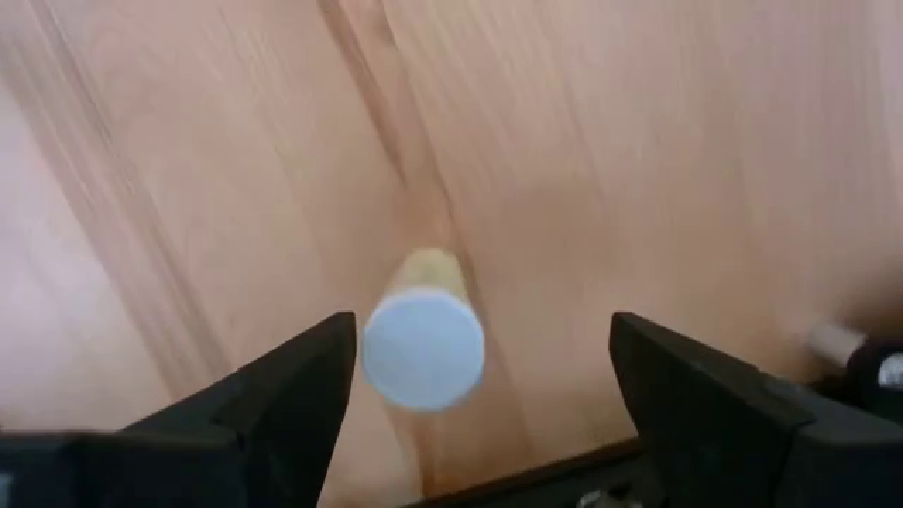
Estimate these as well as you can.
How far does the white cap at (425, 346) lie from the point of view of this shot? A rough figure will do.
0.09 m
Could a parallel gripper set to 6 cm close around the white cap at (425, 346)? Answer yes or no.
yes
